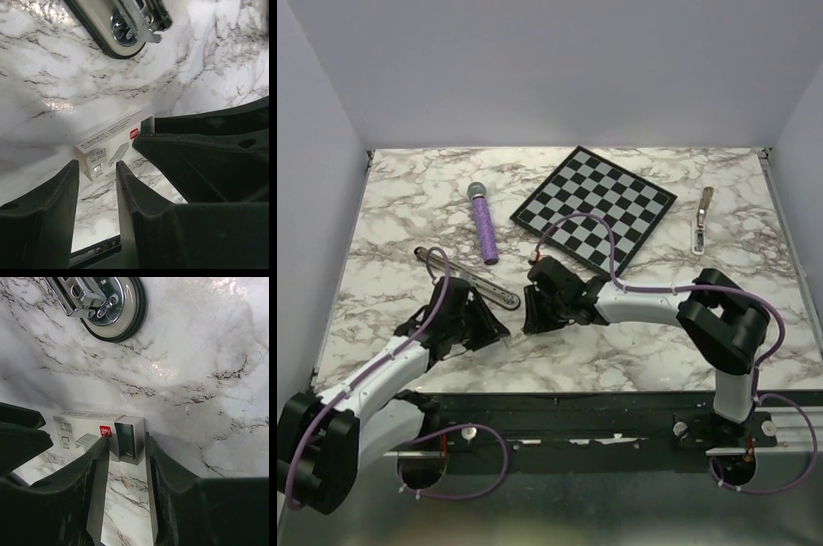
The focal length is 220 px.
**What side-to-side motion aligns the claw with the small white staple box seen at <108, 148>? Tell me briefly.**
Should be 8 mm right.

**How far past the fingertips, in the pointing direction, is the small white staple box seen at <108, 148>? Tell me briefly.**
Still 18 mm.

